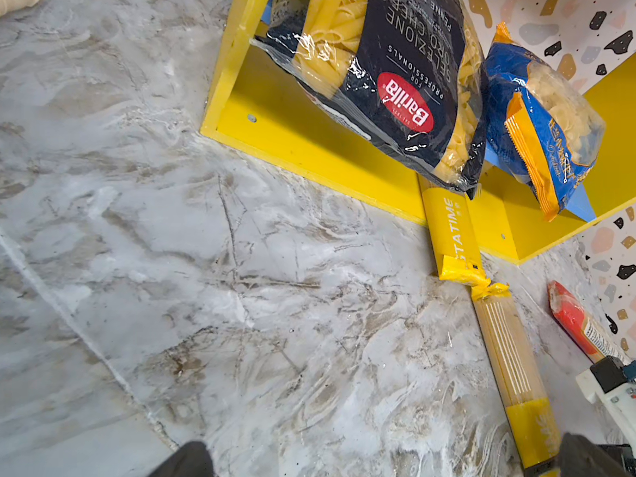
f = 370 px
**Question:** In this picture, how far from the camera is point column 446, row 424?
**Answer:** 36.2 centimetres.

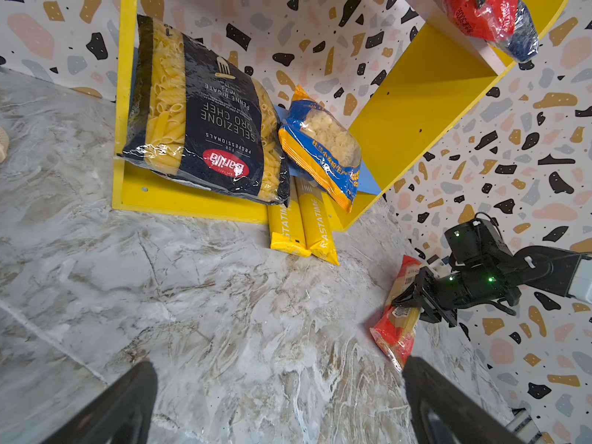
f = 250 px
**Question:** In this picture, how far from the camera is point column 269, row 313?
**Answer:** 40.6 centimetres.

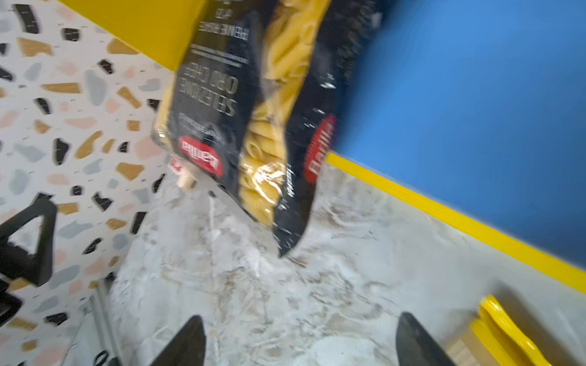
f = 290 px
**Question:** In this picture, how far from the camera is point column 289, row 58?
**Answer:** 17.6 centimetres.

